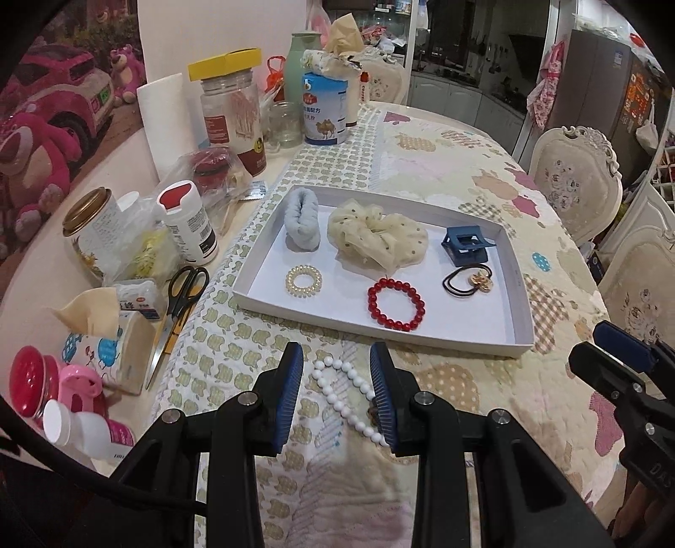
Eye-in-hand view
Which direction should the white bottle at pixel 181,206 be nudged, left or right, to bring it sideways toward the pale blue scrunchie in the picture?
A: right
B: left
Answer: A
If the arm must approach the white bottle at pixel 181,206 from the side without crossing over the pale blue scrunchie in the image, should it come from the right or left?
A: right
B: left
Answer: B
